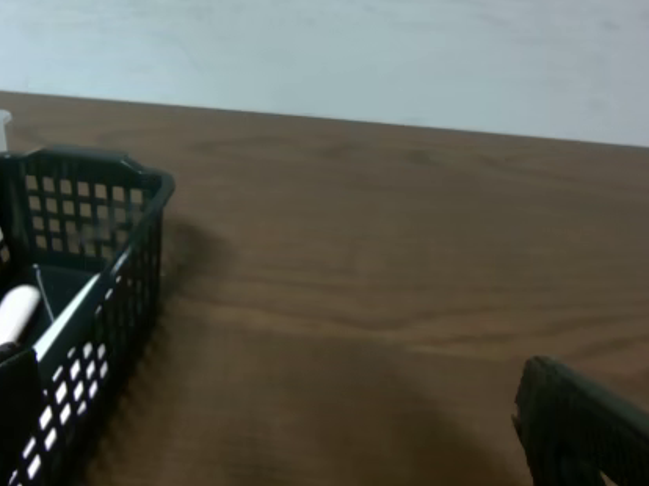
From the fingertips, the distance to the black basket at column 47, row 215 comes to 28.7 centimeters.
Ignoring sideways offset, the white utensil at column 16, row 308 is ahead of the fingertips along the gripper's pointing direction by 18.4 centimeters.
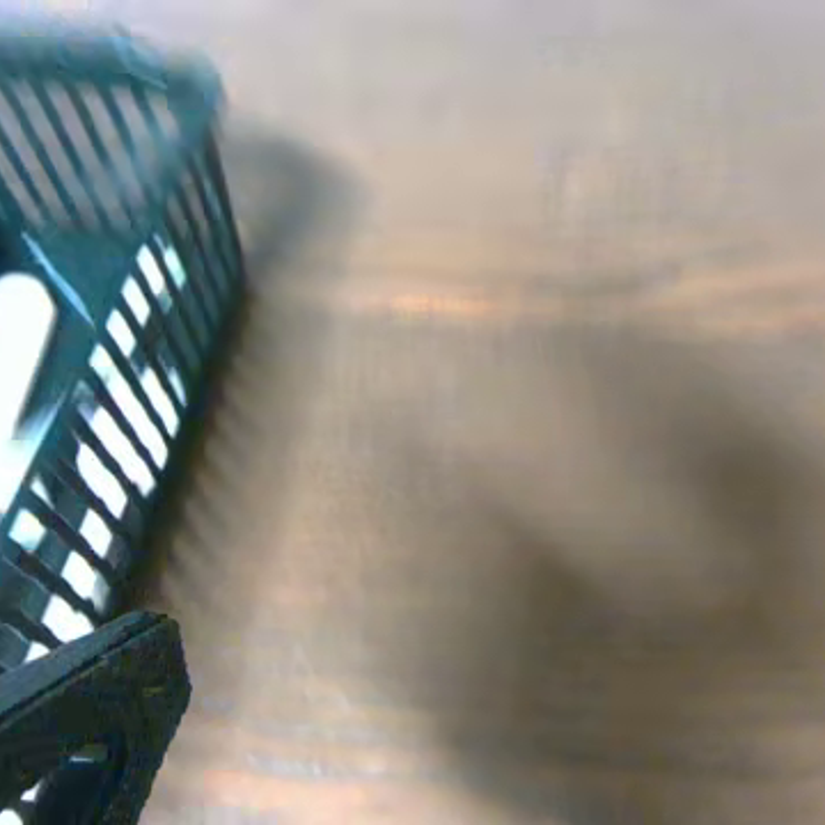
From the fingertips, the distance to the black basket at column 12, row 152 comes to 30.1 centimeters.
